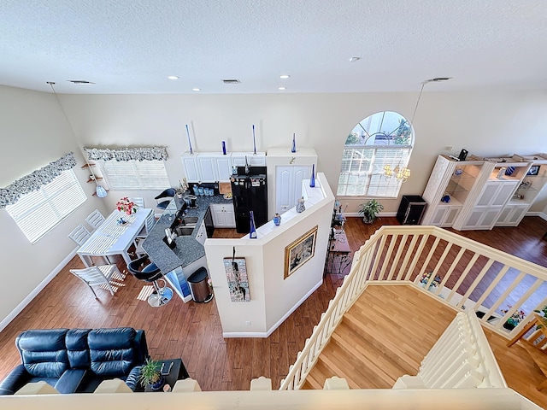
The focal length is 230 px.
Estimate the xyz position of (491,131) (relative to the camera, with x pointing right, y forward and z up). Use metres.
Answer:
(5.12, 5.30, 1.72)

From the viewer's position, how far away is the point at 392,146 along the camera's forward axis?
225 inches

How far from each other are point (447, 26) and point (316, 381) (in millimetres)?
3293

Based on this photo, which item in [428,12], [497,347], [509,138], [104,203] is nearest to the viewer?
[428,12]

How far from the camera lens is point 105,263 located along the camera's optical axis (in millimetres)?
4688

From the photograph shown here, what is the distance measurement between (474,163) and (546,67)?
11.9 feet

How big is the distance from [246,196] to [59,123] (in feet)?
14.7

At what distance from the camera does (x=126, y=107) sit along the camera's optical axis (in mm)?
5180

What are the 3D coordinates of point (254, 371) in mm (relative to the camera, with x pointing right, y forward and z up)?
(-285, 3332, -2460)

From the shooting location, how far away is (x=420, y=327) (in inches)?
105

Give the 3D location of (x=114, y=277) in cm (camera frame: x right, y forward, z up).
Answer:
(-339, 479, -154)

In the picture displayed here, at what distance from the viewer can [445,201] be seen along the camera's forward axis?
226 inches

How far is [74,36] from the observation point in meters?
1.39

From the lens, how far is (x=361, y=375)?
8.12ft

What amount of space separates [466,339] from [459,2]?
7.58 feet

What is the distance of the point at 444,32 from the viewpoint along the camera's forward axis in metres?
1.29

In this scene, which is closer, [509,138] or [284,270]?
[284,270]

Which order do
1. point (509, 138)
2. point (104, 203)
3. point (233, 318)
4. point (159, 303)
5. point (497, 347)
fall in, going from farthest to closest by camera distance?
point (104, 203) > point (509, 138) > point (159, 303) > point (233, 318) > point (497, 347)

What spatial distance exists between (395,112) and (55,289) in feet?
27.2

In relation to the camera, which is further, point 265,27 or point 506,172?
point 506,172

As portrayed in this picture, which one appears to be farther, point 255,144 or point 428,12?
point 255,144

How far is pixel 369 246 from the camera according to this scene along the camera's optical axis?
2.62m

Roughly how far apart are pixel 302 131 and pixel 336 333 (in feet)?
14.2
